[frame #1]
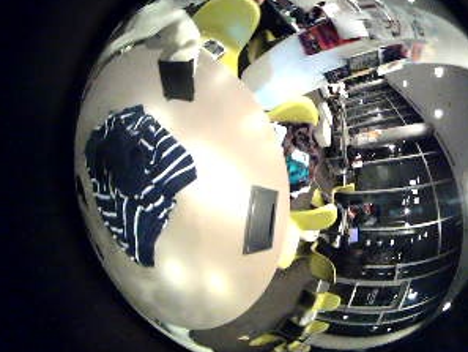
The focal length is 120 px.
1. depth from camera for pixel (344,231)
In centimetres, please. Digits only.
108.9
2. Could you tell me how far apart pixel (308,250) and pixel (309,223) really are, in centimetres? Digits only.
121.4
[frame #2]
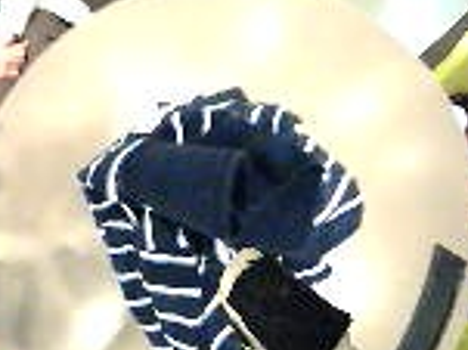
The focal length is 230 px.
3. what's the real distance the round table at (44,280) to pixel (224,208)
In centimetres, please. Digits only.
25.5
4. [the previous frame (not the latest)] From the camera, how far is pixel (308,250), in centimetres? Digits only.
152.3
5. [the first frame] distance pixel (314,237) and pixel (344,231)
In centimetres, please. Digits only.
45.1
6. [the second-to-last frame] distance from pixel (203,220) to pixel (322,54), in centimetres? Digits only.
114.3
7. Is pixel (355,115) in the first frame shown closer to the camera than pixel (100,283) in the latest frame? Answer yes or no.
No
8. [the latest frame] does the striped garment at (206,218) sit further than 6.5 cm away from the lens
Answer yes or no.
Yes
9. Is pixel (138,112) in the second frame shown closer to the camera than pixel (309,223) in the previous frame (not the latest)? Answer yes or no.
Yes
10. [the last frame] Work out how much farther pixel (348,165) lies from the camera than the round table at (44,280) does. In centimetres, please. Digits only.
9.0
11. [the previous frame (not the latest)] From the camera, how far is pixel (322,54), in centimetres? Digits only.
38.9
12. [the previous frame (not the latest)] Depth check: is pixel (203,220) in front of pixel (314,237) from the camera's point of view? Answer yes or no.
Yes
